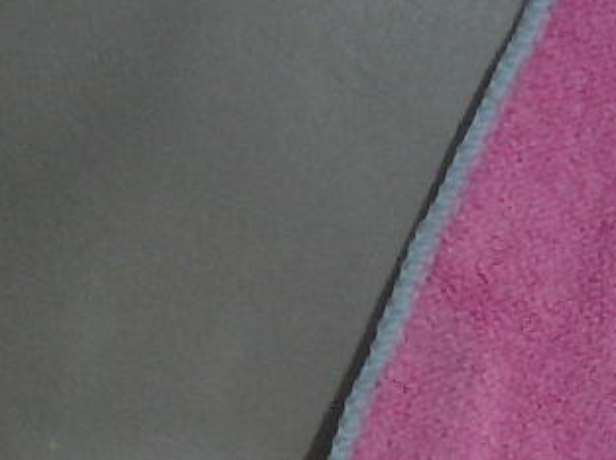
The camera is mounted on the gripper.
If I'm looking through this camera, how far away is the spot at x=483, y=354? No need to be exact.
Depth: 20 cm.
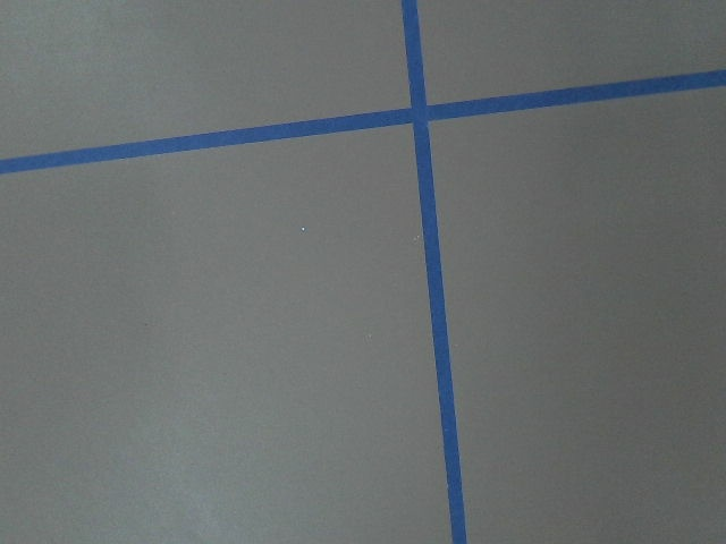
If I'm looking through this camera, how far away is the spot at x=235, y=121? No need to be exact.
Depth: 36 cm.
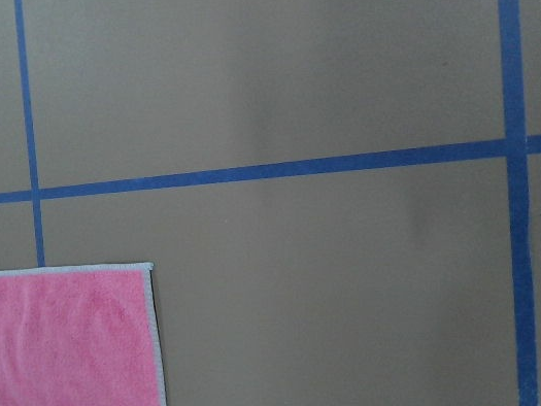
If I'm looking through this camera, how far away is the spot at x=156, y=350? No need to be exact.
Depth: 37 cm.
